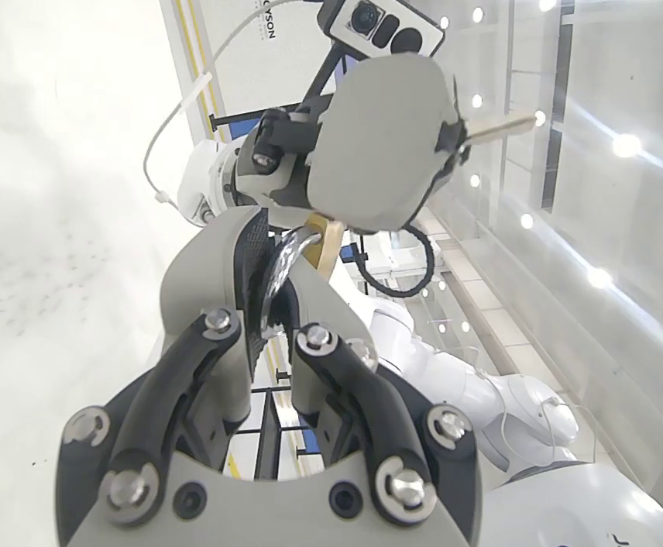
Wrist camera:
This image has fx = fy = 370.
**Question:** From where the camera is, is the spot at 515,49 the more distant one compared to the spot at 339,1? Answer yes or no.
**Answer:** yes

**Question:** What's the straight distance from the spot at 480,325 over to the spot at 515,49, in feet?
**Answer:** 14

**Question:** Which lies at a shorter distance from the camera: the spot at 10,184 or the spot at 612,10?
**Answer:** spot at 10,184

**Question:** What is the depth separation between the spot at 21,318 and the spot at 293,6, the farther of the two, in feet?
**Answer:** 7

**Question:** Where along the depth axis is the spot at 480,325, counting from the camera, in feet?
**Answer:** 21

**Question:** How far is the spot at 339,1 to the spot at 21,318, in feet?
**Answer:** 1

